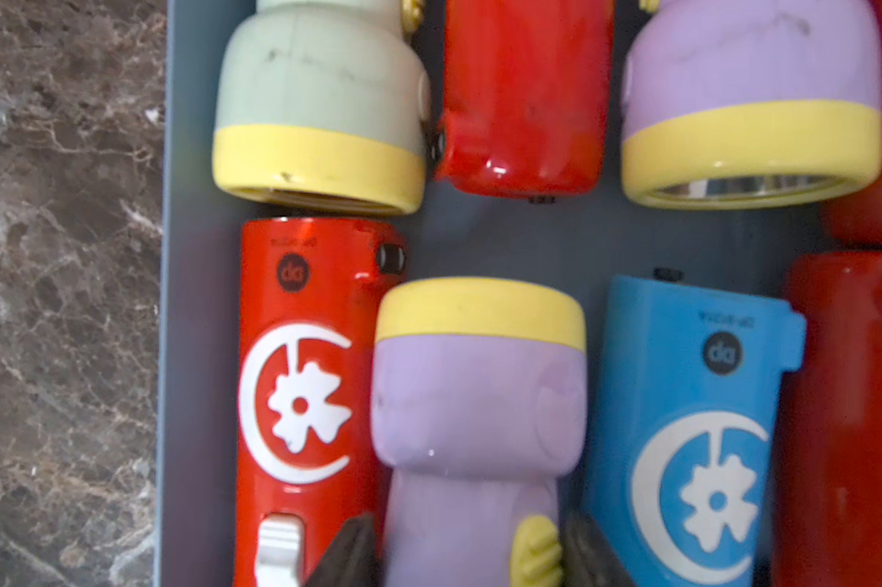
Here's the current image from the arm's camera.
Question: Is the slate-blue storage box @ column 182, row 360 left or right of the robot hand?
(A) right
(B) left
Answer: (B)

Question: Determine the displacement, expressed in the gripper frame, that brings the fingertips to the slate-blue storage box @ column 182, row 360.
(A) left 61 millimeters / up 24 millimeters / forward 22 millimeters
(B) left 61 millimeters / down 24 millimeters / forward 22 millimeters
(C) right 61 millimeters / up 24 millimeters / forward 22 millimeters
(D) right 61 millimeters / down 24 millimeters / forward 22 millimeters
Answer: (A)

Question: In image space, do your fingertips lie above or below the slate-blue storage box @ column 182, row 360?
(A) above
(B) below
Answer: (B)

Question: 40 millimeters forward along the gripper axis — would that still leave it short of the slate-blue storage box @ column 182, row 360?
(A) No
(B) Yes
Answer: (A)

